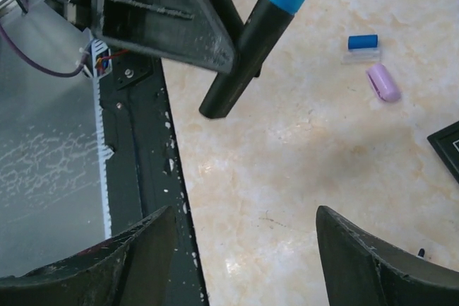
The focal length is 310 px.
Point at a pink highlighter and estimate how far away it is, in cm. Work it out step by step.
Location: (384, 86)
Edge pixels: (372, 66), (393, 101)
Apparent span = √((393 − 372)² + (101 − 66)²) = 41 px
Actual span ≈ 4.3 cm
Depth = focal length × actual span ÷ apparent span = 310 × 4.3 ÷ 41 = 32.5 cm
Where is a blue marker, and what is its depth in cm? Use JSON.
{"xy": [273, 12], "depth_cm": 15.1}
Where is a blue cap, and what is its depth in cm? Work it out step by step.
Location: (363, 41)
Edge pixels: (348, 43), (378, 40)
Apparent span = √((378 − 348)² + (43 − 40)²) = 30 px
Actual span ≈ 3.2 cm
Depth = focal length × actual span ÷ apparent span = 310 × 3.2 ÷ 30 = 33.1 cm
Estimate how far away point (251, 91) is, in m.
0.394
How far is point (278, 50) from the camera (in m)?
0.395
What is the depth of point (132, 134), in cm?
44.4
